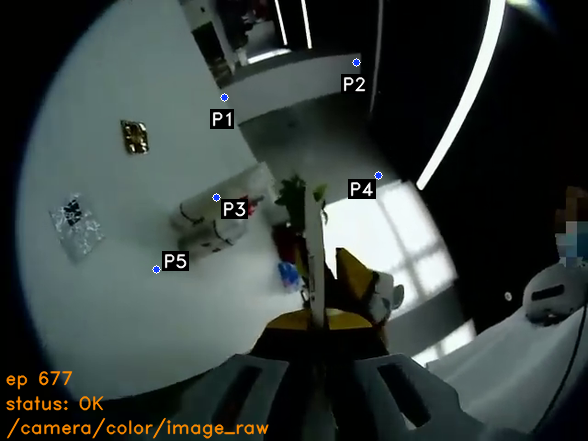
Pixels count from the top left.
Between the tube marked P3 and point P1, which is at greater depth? point P1
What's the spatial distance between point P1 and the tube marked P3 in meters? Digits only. 2.72
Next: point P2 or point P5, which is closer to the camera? point P5
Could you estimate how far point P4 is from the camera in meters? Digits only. 2.73
